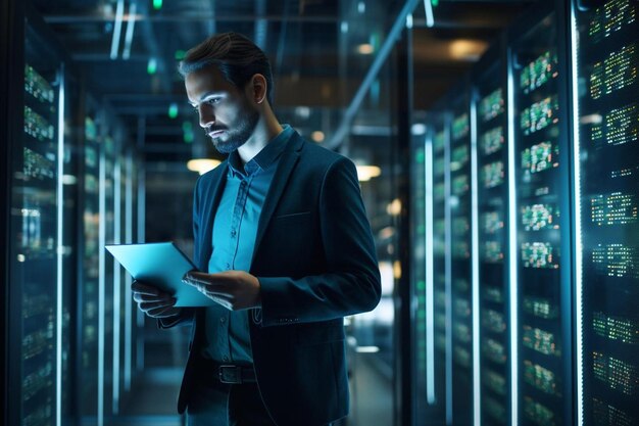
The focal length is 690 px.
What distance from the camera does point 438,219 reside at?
203 inches

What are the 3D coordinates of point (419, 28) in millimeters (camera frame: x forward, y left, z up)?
(4773, -686, 1274)

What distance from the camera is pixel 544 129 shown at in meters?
2.69

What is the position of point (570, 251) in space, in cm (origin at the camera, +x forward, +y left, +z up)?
(229, -83, -13)

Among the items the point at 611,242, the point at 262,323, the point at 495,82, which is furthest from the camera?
the point at 495,82

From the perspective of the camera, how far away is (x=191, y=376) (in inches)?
62.0

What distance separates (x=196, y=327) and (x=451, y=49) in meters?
4.19

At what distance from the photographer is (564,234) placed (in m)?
2.30

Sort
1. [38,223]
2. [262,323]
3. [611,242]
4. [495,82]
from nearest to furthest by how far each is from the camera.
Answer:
1. [262,323]
2. [611,242]
3. [38,223]
4. [495,82]

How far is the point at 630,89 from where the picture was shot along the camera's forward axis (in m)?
1.97

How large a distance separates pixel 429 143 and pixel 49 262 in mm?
3209

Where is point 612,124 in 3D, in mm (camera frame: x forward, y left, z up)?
(2047, -867, 262)

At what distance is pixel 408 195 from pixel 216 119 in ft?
7.67

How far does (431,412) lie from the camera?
5.18 m

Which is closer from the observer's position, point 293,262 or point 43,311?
point 293,262

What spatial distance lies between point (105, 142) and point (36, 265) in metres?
2.30

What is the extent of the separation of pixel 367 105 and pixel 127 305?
280 centimetres

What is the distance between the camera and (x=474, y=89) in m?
4.02

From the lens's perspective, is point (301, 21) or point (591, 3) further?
point (301, 21)

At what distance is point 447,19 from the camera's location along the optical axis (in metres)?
4.66

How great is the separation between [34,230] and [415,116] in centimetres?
348

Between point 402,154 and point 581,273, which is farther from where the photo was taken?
point 402,154

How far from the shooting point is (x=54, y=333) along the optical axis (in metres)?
3.35
